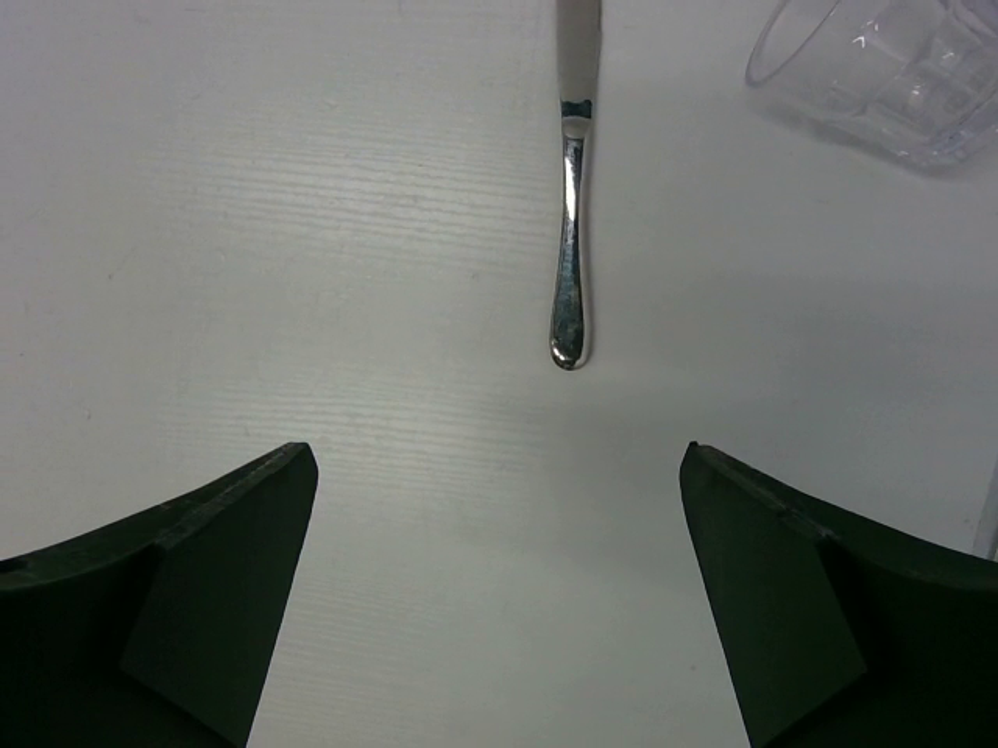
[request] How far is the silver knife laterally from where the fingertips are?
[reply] right 1.2 inches
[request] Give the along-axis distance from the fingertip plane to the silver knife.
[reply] 4.1 inches
